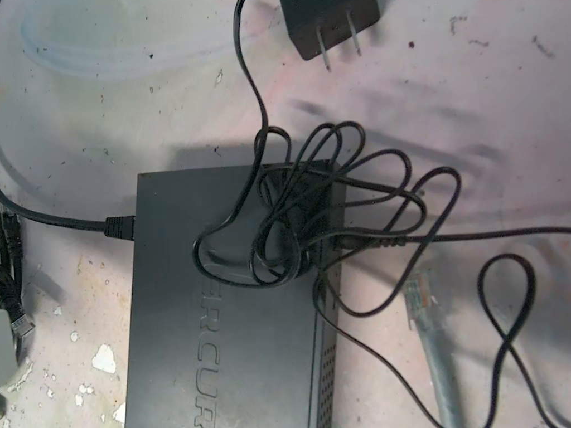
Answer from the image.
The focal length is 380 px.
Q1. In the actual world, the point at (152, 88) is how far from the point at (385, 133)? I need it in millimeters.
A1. About 136 mm.

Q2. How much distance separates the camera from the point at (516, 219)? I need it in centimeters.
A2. Roughly 15.9 cm from the viewpoint.

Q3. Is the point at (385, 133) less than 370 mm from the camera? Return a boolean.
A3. true

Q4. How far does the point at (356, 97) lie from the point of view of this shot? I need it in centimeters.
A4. Around 18.4 cm.

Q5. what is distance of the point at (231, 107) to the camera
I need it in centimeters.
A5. 20.6 cm or so.

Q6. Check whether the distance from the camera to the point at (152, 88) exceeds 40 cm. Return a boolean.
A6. false

